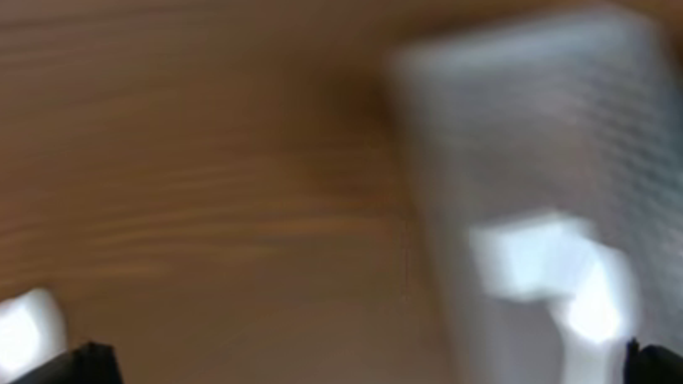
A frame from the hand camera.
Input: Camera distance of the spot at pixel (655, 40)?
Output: About 0.380 metres.
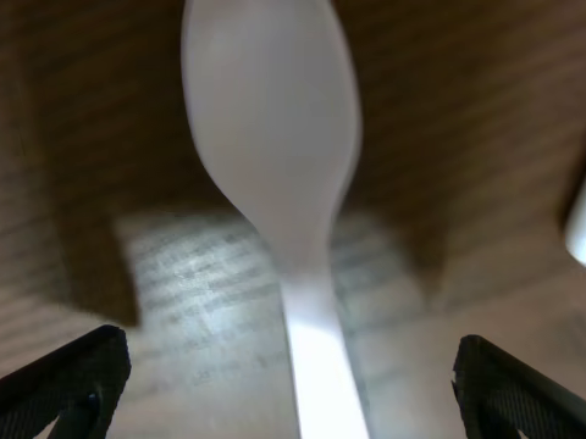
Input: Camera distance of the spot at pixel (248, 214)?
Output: About 0.093 metres.
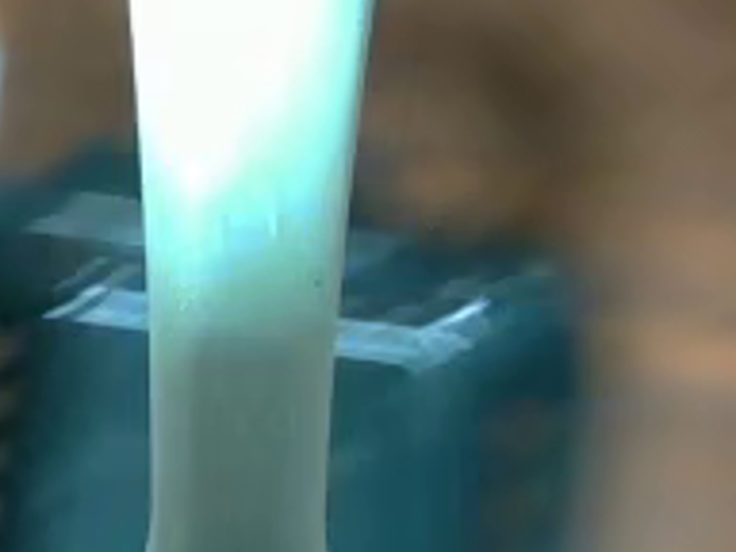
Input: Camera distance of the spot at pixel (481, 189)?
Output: About 0.291 metres.
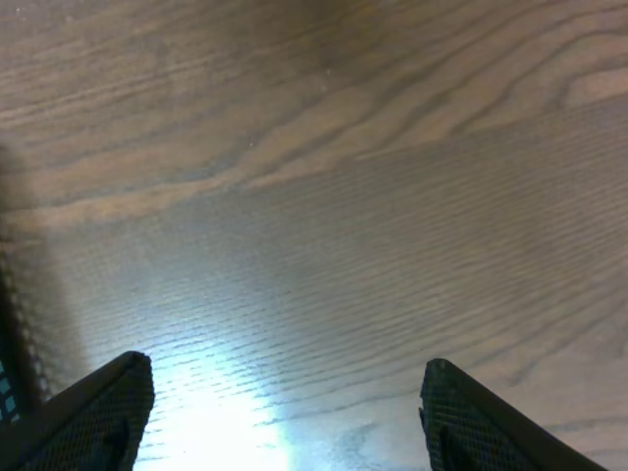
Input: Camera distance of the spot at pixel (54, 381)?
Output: About 0.278 metres.
